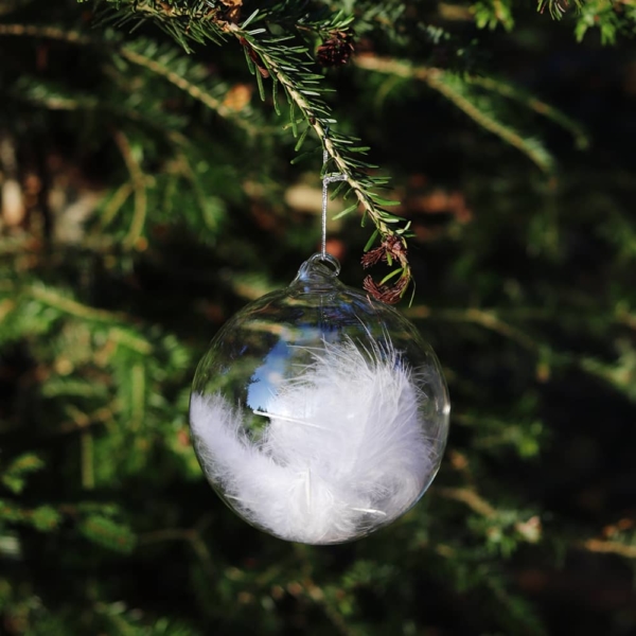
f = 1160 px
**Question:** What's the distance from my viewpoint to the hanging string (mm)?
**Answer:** ~374 millimetres.

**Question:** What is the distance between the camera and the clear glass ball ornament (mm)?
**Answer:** ~362 millimetres.

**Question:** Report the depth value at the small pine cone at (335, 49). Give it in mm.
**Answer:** ~371 millimetres.

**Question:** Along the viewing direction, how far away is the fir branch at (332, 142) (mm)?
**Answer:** ~351 millimetres.

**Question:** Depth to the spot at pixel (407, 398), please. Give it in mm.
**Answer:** ~375 millimetres.

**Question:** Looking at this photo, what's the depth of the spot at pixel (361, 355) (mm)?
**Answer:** ~370 millimetres.

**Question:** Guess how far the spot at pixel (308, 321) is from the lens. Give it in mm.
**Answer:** ~375 millimetres.

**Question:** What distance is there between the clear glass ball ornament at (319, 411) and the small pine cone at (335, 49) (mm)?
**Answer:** ~116 millimetres.

